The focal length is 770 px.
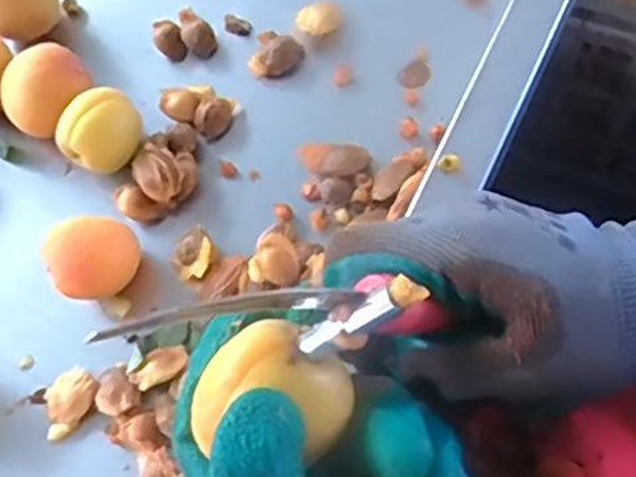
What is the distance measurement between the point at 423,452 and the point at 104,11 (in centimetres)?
37.2

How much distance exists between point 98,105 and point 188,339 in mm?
129

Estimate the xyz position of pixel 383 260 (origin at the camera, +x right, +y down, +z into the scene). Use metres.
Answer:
(0.021, 0.007, 0.239)

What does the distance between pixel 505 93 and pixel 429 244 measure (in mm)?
168

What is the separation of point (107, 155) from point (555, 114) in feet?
1.613

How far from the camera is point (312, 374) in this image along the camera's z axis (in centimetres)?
22.5

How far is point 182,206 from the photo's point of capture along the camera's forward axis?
0.426 m

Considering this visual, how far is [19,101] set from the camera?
16.27 inches

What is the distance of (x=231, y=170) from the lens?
42.4 cm

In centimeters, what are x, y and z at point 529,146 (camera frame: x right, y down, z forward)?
(22.7, -9.8, 81.4)

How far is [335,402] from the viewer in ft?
0.743

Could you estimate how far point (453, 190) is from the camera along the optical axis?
0.350 m

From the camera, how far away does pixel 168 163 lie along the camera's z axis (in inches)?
15.93

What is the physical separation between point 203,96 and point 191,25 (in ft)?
0.148

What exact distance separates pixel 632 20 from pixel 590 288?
0.425 metres

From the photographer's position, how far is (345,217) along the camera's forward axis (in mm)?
399

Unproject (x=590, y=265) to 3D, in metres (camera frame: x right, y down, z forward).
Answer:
(0.087, 0.009, 0.239)

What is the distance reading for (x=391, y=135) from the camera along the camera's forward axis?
0.425 metres
